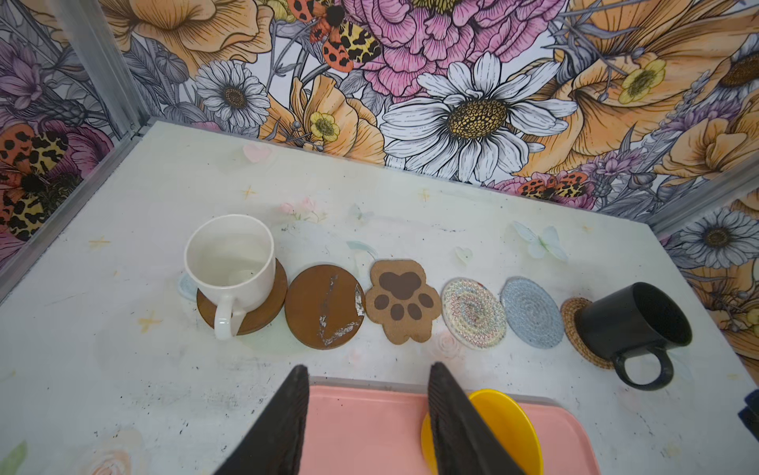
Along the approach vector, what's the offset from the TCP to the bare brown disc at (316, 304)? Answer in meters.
The axial distance from the jaws to the bare brown disc at (316, 304) is 0.218 m.
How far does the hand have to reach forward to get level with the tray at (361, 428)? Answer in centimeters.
Only counting the approach direction, the tray at (361, 428) is forward of the fingertip plane by 11.4 cm.
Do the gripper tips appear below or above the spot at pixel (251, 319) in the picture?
The gripper tips appear below the spot at pixel (251, 319) in the picture.
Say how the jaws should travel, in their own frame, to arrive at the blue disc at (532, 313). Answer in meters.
The hand-frame displacement from the fingertips to the blue disc at (532, 313) is 0.267 m to the right, 0.219 m down and 0.263 m forward.
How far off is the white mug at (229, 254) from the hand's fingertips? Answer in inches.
Right now, the white mug at (229, 254) is 11.0 in from the gripper tips.
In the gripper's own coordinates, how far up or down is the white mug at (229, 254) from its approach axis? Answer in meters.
The up/down move of the end effector in its own frame that lines it up with the white mug at (229, 254) is 0.081 m down.
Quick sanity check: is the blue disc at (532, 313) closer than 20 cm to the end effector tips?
No.
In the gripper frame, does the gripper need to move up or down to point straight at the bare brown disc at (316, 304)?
In gripper coordinates, the vertical direction toward the bare brown disc at (316, 304) is down.
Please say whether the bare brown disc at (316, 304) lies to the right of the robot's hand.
No.
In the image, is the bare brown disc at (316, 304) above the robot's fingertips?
Yes.
